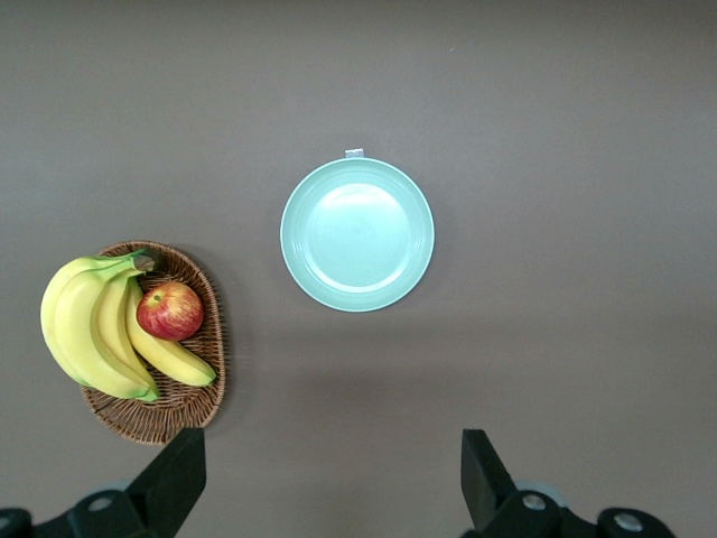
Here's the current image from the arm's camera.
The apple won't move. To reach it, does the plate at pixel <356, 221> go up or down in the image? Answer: down
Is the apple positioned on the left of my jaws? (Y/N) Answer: Y
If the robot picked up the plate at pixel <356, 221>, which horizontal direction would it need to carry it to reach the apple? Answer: left
